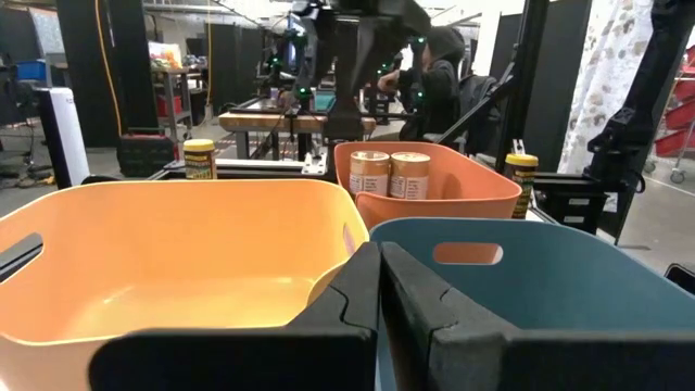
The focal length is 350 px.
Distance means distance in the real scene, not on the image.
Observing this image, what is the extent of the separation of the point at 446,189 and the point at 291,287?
32.0cm

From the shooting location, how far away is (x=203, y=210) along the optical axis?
36.9 centimetres

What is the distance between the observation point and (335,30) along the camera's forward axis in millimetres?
444

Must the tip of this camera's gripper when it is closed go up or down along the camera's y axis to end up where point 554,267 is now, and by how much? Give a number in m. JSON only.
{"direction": "down", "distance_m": 0.040}

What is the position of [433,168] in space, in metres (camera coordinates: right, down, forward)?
(0.146, -0.053, 0.614)

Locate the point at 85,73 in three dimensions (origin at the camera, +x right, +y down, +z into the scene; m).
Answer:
(-2.479, -1.176, 3.252)

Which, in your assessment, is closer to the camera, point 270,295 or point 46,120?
point 270,295

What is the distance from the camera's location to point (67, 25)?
10.188ft

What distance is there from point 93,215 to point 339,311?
1.220 ft

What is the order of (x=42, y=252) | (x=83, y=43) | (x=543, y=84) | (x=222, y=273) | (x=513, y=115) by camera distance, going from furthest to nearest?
(x=83, y=43)
(x=543, y=84)
(x=513, y=115)
(x=222, y=273)
(x=42, y=252)

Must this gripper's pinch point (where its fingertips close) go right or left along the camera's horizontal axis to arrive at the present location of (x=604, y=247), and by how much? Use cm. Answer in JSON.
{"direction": "right", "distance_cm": 17.7}

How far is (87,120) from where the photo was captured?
3385mm

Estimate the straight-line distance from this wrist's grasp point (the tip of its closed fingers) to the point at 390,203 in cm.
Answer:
24.7

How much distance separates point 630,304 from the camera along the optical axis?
0.240 metres

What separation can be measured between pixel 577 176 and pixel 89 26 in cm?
398.2

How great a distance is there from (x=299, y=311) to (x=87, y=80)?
3.984 meters

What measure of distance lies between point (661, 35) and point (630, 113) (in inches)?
6.03

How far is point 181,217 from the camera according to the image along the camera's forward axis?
14.41 inches

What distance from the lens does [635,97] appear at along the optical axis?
2.400 feet

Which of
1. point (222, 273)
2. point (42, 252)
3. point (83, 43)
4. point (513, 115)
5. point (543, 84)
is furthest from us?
point (83, 43)

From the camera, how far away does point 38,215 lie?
1.010ft

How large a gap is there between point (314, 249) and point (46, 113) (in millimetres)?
2116

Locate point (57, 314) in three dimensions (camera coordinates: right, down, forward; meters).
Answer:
(-0.264, 0.104, 0.314)

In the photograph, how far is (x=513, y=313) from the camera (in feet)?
1.023

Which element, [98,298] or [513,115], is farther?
[513,115]

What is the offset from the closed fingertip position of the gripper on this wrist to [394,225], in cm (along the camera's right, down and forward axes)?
(2.7, 0.3, 18.2)

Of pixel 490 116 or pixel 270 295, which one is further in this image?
pixel 490 116
